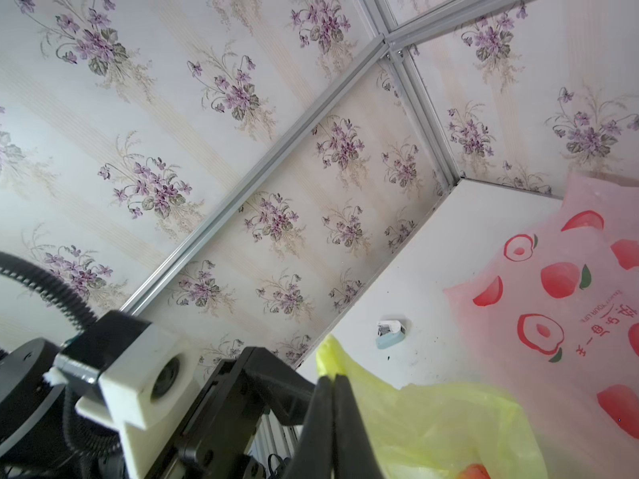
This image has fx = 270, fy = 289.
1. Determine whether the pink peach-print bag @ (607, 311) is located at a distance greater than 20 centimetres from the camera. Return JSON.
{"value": true}
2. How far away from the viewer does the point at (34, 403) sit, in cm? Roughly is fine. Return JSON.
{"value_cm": 16}
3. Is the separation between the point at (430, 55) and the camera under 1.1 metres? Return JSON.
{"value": true}
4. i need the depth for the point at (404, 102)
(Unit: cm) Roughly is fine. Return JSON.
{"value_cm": 65}
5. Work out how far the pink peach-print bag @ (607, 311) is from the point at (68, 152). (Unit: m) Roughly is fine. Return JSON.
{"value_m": 0.86}
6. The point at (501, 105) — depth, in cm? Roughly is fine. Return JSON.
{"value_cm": 51}
